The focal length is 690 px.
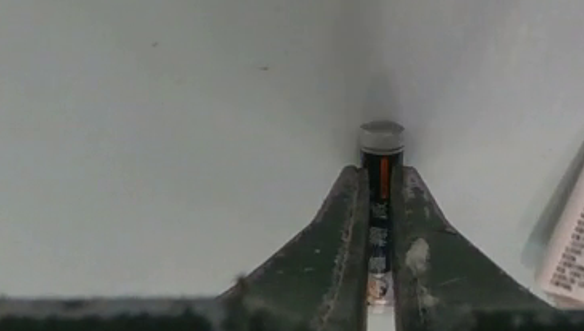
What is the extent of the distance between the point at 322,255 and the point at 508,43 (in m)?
0.073

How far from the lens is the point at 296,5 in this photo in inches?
5.60

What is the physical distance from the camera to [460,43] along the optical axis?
0.468ft

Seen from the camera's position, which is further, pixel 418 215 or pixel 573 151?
pixel 573 151

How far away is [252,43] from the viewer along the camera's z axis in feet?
0.479

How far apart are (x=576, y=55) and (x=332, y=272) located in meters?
0.085

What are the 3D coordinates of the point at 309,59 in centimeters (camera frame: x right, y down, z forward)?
(0.4, -2.3, 14.7)

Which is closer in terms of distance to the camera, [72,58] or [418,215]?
[418,215]

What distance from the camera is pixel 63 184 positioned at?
0.531 ft

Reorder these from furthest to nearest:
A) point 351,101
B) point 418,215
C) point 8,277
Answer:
point 8,277 → point 351,101 → point 418,215

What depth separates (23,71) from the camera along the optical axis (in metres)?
0.152

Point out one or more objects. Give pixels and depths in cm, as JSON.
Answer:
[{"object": "tiny dark cylindrical battery", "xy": [380, 144], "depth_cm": 15.4}]

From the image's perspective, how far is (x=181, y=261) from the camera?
0.551 feet

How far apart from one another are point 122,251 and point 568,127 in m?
0.106

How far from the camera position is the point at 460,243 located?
0.321ft

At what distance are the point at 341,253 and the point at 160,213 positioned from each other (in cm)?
7.5

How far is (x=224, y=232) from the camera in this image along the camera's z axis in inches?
6.46

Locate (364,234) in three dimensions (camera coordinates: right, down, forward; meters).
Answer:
(0.011, 0.010, 0.103)
